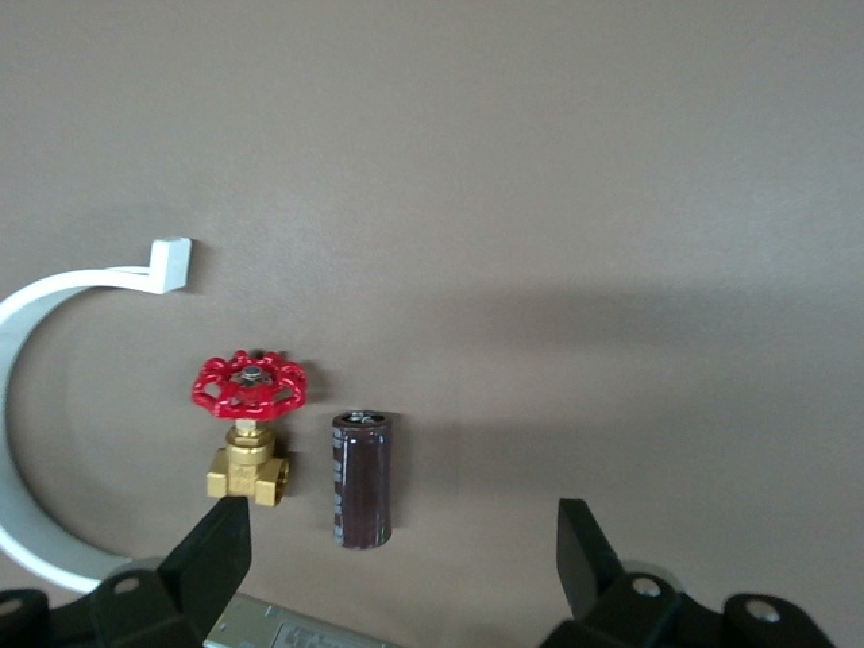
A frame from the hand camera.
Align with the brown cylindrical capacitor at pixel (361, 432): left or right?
Left.

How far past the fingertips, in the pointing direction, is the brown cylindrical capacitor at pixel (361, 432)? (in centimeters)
8.2 centimeters.

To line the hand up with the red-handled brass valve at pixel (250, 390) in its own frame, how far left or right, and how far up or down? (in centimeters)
7.2 centimeters left; 2.9 centimeters up.

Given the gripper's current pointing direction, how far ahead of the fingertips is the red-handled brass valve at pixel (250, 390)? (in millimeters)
69 millimeters.

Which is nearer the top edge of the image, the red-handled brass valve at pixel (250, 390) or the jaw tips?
The red-handled brass valve at pixel (250, 390).

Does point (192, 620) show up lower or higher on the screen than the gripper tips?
Lower.

